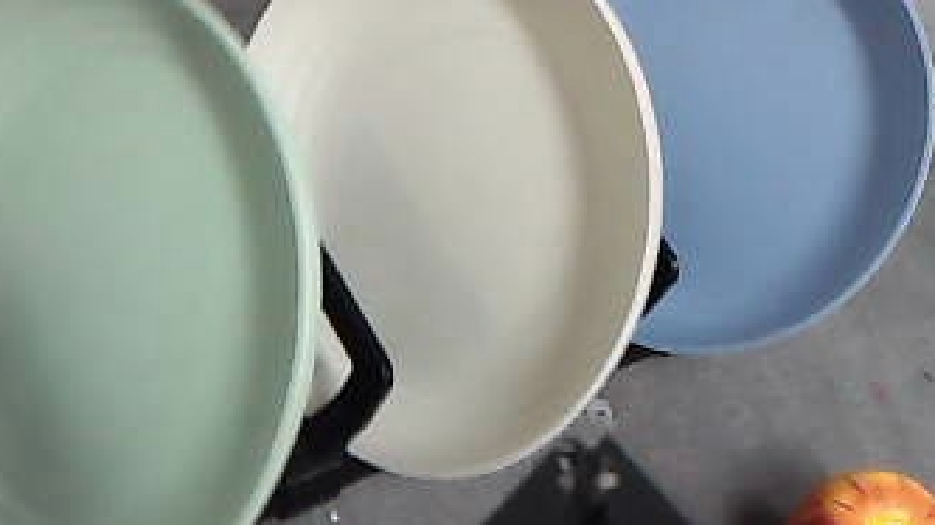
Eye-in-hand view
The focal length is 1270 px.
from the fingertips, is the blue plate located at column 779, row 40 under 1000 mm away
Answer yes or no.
Yes.
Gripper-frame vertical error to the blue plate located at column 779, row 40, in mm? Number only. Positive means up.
-46
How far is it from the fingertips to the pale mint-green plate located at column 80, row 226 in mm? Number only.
312
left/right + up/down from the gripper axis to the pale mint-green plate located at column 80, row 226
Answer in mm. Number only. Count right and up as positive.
-158, -69
